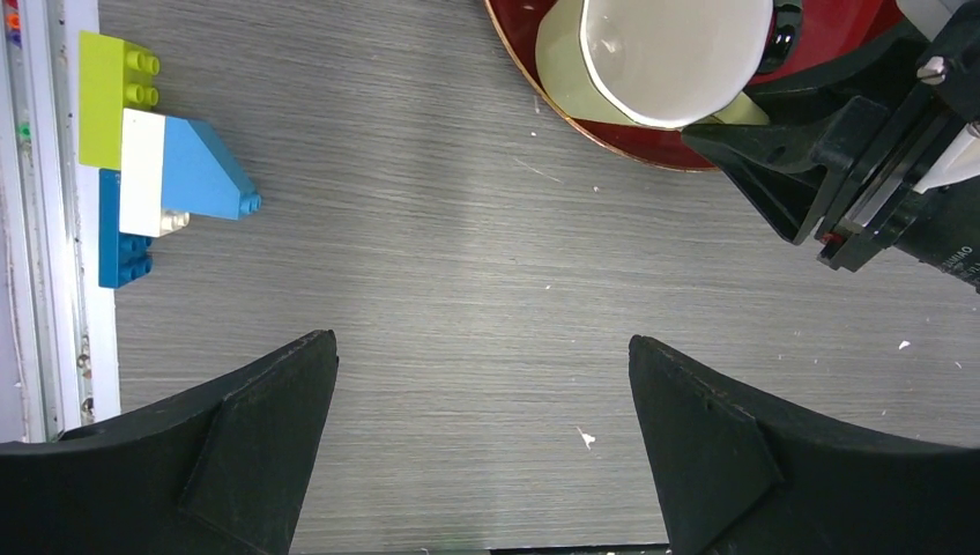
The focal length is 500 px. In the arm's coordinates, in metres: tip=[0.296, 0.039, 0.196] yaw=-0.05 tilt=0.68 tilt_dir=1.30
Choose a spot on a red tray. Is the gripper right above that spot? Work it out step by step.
Red tray: pixel (838, 26)
Spot straight below the gripper: (436, 249)
Error right in the image ≈ 0.267 m
Error up in the image ≈ 0.144 m
Image right, in the arm's axes = (cos(yaw), sin(yaw)) = (cos(-0.05), sin(-0.05)) = (0.999, -0.050)
Image up, in the arm's axes = (-sin(yaw), cos(yaw)) = (0.050, 0.999)
Move = error right * image right + error up * image up = 0.267 * (0.999, -0.050) + 0.144 * (0.050, 0.999) = (0.274, 0.131) m
Goal = tip + move = (0.296, 0.039) + (0.274, 0.131) = (0.570, 0.170) m
Distance to move = sqrt(0.274^2 + 0.131^2) = 0.304 m
Lined up (within 0.02 m)? 0.304 >= 0.02, so no
